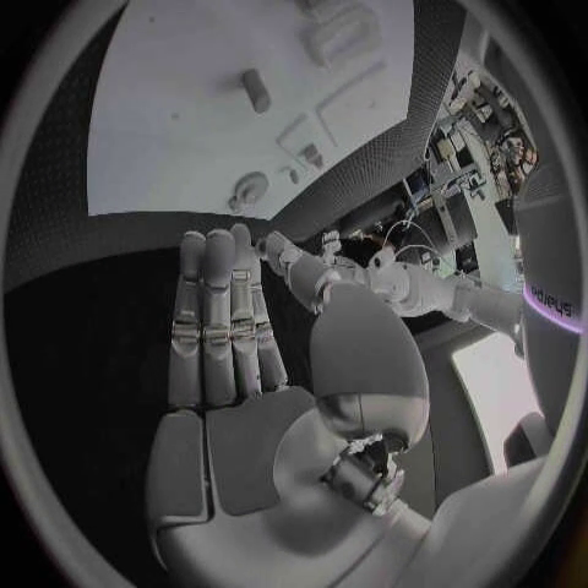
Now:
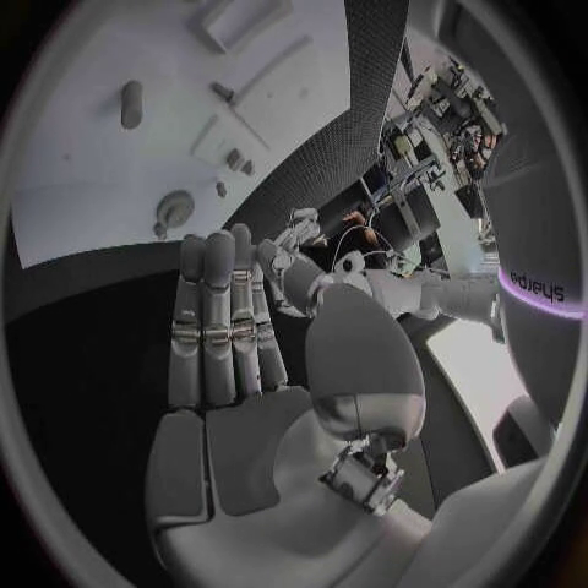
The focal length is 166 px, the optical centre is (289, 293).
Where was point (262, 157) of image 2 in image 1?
[330, 153]
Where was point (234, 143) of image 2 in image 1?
[312, 139]
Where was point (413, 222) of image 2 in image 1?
[451, 228]
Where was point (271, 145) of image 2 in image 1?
[339, 144]
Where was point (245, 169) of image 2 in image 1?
[316, 162]
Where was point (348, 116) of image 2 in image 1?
[402, 126]
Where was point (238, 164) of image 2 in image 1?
[312, 157]
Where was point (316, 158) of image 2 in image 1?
[370, 159]
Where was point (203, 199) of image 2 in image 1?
[277, 182]
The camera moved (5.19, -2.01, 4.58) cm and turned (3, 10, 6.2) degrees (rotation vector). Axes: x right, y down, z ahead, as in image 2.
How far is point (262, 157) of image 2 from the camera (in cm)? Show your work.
In image 1: (330, 153)
Lens distortion: too large to triangulate
Depth by eye ≈ 24.7 cm
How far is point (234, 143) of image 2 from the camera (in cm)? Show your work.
In image 1: (312, 139)
Lens distortion: too large to triangulate
Depth by eye ≈ 18.6 cm
